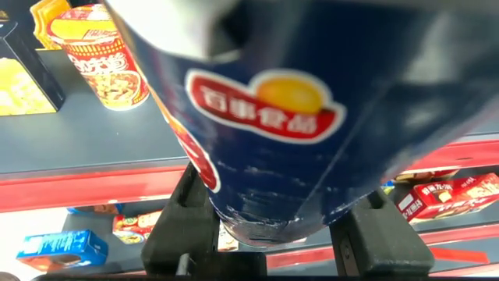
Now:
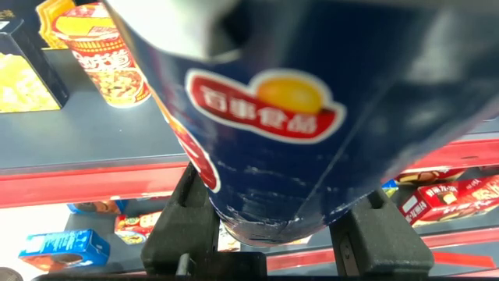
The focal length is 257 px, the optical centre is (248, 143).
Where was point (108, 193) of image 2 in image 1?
[106, 197]
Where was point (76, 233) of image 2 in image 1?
[73, 234]
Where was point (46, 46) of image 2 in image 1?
[40, 47]
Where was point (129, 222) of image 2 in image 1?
[127, 223]
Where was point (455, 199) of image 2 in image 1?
[450, 197]
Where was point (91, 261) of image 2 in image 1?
[89, 261]
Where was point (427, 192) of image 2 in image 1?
[423, 190]
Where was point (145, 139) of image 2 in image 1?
[142, 142]
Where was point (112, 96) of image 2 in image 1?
[109, 99]
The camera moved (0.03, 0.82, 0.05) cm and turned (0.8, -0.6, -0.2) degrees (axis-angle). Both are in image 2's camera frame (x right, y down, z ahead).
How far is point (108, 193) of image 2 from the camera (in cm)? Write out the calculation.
Same point in image 1: (106, 197)
Lens distortion: small
With the camera's turn undone = (106, 197) rotated by (-0.8, 0.6, 0.2) degrees = (109, 200)
Parallax in y = 200 - 193 = 7 px, too small to triangulate
Estimated depth ≈ 30.3 cm
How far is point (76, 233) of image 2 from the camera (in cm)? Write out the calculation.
Same point in image 1: (73, 234)
Lens distortion: small
With the camera's turn undone = (73, 234) rotated by (-0.8, 0.6, 0.2) degrees = (76, 237)
Parallax in y = 237 - 233 = 4 px, too small to triangulate
Estimated depth ≈ 56.2 cm
